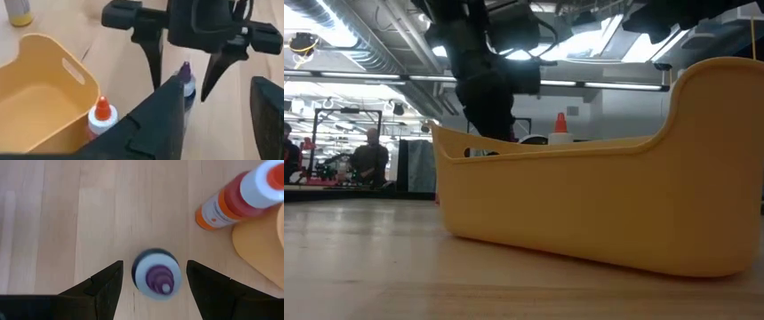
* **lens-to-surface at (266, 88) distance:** 9 centimeters
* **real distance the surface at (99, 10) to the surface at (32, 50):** 19 centimeters
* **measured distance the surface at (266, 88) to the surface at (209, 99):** 36 centimeters
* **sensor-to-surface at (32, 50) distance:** 41 centimeters
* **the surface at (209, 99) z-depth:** 45 centimeters
